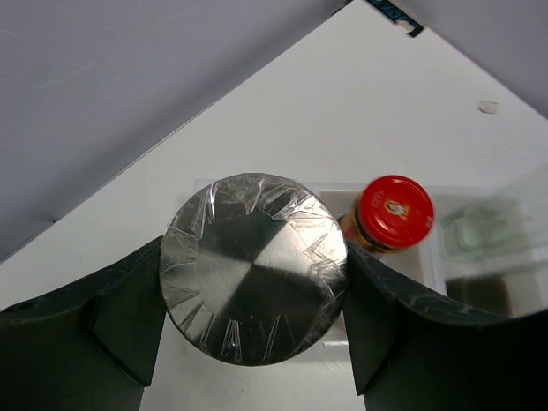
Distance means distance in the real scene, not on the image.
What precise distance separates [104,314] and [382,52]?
1.813 ft

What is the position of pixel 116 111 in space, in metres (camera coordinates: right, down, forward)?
(-0.185, -0.110, 0.400)

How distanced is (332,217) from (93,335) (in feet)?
0.28

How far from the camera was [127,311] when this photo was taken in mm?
98

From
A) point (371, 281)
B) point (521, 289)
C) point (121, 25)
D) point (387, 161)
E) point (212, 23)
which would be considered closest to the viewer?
point (371, 281)

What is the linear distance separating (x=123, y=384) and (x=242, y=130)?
0.40m

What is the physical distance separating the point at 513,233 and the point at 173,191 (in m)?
0.39

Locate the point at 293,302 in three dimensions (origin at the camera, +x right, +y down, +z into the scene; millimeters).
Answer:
(7, 34, 119)

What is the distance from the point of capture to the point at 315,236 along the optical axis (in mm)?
125

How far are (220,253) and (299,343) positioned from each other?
0.04 m

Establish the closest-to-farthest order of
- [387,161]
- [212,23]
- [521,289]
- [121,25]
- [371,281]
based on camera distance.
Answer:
[371,281] → [121,25] → [521,289] → [212,23] → [387,161]

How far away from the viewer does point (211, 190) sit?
129 mm

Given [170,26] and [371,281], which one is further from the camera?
[170,26]

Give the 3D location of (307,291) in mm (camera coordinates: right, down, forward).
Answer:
(12, 30, 120)

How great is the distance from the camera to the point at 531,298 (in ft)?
1.17

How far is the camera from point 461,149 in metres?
0.48

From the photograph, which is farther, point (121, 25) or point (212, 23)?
point (212, 23)

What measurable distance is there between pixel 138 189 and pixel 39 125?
127 millimetres

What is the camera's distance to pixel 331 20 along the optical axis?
540mm

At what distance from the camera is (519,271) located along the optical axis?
1.217 feet

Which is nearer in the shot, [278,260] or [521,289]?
[278,260]

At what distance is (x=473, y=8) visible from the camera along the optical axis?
0.49 meters

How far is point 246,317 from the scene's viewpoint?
118 millimetres
